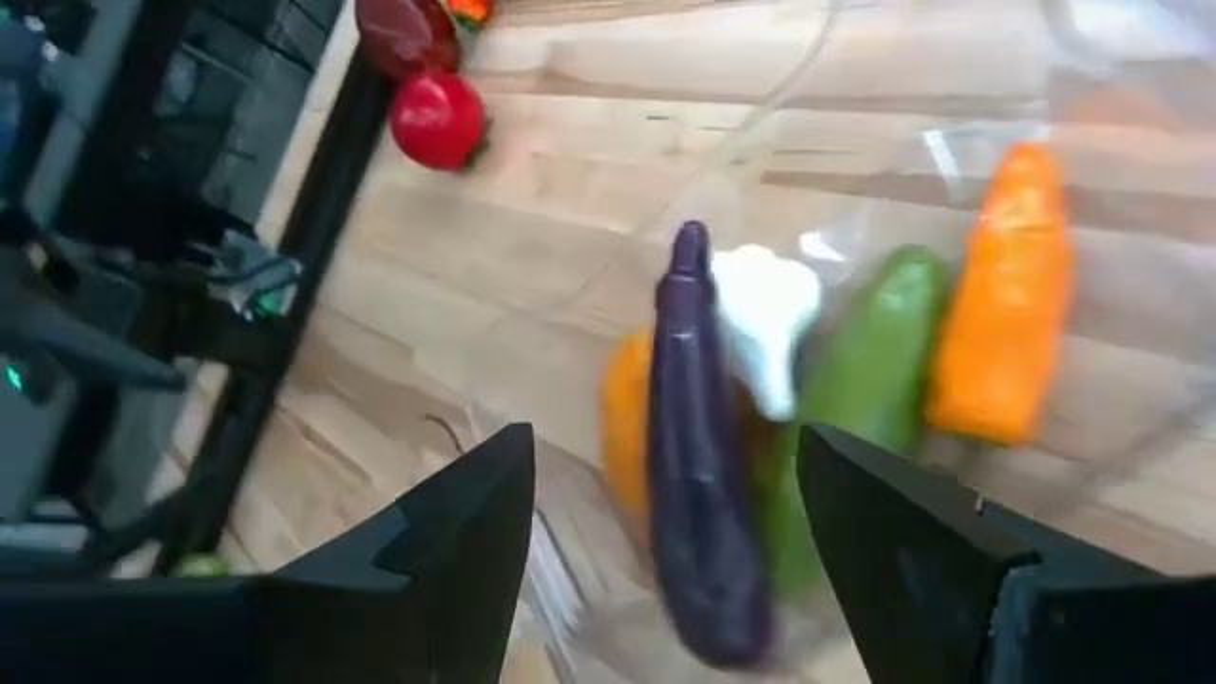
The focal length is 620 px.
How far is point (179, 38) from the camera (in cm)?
72.1
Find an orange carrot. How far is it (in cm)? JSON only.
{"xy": [1007, 285], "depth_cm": 22.2}
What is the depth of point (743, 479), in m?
0.229
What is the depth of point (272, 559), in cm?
51.3
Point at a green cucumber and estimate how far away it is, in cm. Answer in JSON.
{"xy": [865, 371], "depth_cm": 23.9}
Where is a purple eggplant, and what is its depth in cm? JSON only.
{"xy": [702, 456], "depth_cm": 22.7}
